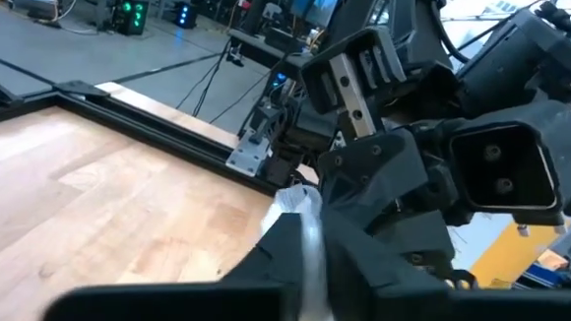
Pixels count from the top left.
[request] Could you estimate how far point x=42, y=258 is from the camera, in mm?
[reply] around 267 mm
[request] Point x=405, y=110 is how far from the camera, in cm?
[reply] around 22.1 cm
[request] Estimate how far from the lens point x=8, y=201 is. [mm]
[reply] around 302 mm
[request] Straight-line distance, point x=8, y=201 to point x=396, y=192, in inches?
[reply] around 14.0 in
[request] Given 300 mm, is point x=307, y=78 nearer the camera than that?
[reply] yes
